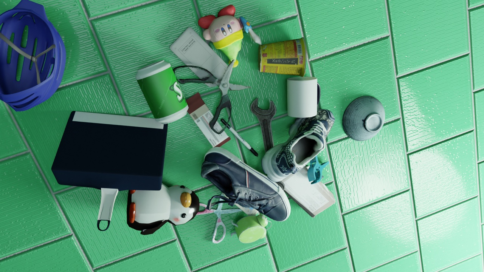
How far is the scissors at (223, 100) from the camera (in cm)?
88.4
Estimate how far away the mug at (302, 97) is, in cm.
93.5
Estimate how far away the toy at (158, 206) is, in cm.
91.7
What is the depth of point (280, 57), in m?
0.834
